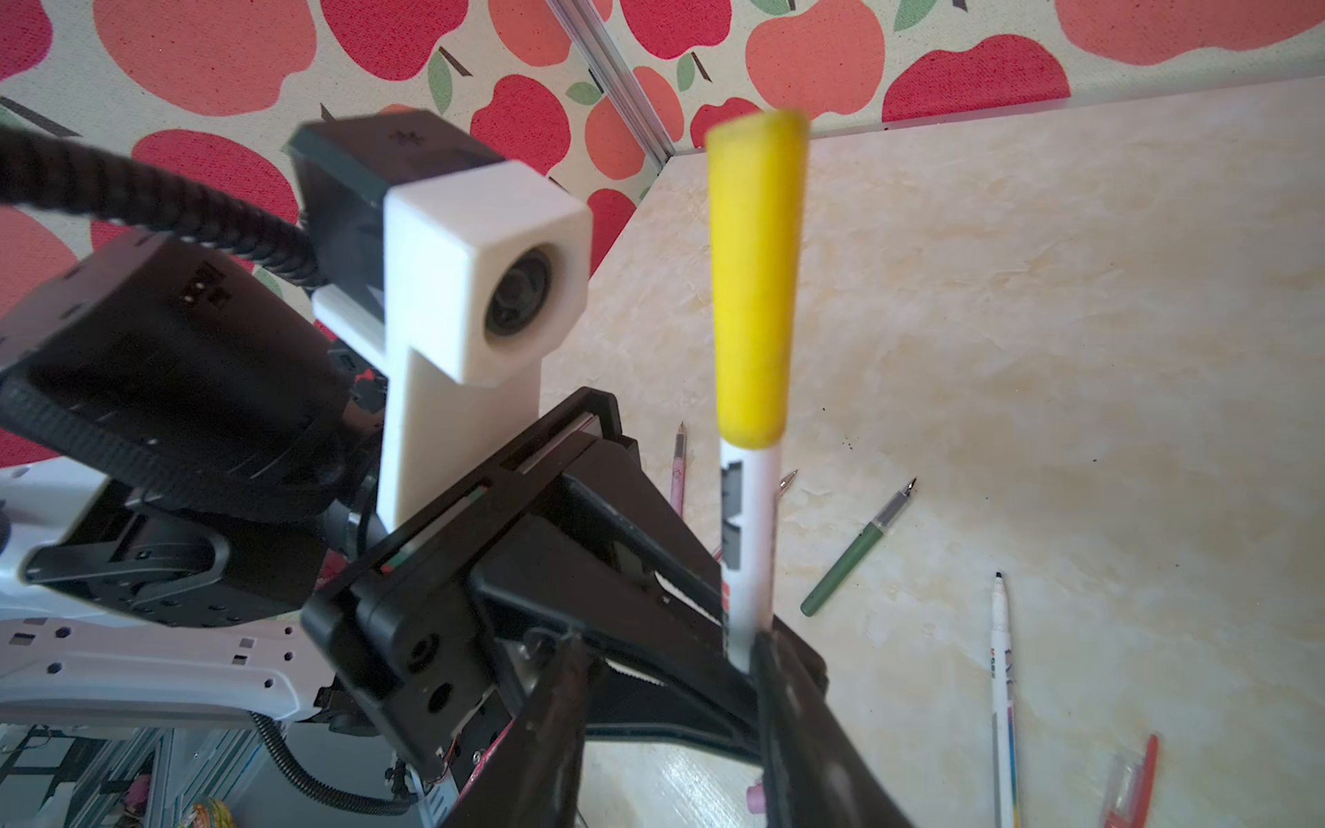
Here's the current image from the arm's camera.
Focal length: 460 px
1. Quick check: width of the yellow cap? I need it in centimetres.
1.0
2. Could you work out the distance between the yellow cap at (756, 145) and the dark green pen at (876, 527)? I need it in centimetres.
34.2
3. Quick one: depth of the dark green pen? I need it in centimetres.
33.8
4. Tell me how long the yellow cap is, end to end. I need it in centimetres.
4.0
